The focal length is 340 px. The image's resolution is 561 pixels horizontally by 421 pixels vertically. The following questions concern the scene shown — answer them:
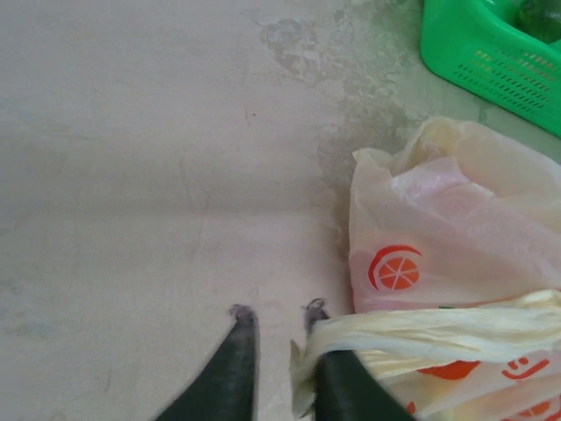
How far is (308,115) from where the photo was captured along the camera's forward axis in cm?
32.6

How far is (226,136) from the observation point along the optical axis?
29.0 centimetres

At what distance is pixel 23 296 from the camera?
8.10 inches

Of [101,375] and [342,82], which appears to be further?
[342,82]

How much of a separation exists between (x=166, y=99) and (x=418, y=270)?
234 millimetres

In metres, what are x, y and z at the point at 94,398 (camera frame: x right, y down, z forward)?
(-0.108, 0.113, 0.200)

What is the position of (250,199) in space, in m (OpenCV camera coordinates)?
(-0.022, -0.007, 0.277)

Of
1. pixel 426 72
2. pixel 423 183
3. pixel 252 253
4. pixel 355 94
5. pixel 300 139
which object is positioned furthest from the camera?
pixel 426 72

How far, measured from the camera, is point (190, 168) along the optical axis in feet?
0.884

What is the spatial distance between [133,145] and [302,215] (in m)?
0.145

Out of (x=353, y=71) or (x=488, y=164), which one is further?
(x=353, y=71)

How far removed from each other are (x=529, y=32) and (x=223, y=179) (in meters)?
0.505

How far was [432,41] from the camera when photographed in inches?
15.04

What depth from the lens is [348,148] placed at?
1.075 ft

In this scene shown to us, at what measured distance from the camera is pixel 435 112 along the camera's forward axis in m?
0.387

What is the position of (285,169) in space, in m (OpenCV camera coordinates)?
(0.007, -0.033, 0.297)

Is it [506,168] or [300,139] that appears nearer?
[506,168]

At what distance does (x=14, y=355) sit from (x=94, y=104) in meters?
0.178

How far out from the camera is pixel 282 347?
0.803ft

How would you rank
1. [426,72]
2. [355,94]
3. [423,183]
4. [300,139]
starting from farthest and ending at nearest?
[426,72] → [355,94] → [300,139] → [423,183]

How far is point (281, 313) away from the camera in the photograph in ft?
0.831

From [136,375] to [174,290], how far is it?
5.6 centimetres

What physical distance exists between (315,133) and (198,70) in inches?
4.71
